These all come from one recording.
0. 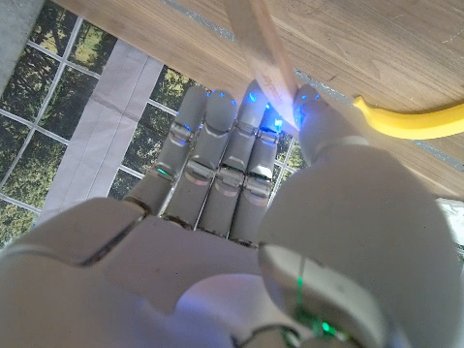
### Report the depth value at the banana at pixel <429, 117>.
329mm.

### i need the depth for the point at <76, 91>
628mm.

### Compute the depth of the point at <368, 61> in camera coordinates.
311mm.

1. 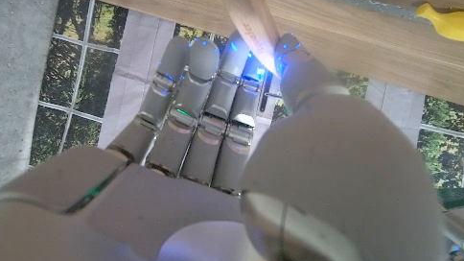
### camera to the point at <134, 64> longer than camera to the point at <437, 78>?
Yep.

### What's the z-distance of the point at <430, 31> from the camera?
381mm.

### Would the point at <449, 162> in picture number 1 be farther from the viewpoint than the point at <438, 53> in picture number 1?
Yep.

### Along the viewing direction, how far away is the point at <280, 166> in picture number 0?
654mm.

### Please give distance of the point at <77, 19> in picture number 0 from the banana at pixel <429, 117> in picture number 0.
870mm.

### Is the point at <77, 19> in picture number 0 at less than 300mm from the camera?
Nope.

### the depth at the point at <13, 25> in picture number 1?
500mm.

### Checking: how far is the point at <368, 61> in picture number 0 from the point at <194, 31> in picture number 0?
315mm.

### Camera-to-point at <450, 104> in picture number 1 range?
623mm.

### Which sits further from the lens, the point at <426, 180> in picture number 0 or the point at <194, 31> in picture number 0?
The point at <426, 180> in picture number 0.

